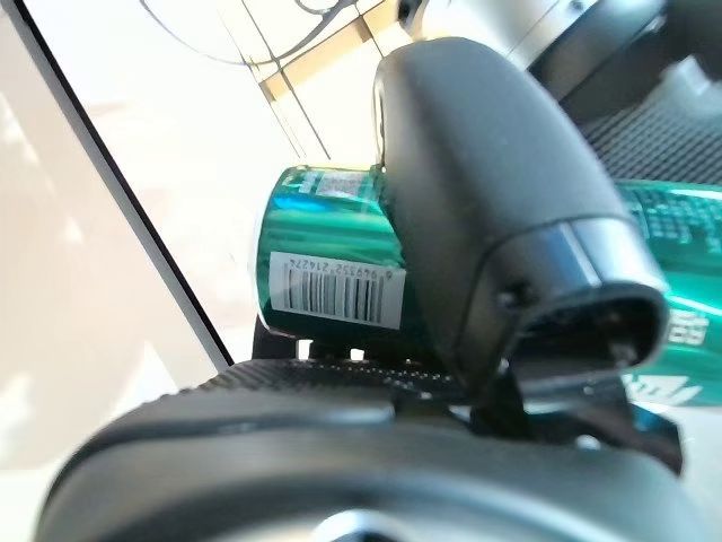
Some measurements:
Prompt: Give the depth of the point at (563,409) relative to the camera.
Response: ~5.2 centimeters

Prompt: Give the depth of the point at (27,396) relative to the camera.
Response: ~27.6 centimeters

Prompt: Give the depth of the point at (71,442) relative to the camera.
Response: ~27.9 centimeters

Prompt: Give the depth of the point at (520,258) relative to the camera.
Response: ~4.6 centimeters

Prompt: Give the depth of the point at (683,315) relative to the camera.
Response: ~6.9 centimeters

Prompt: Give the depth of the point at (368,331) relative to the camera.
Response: ~8.4 centimeters

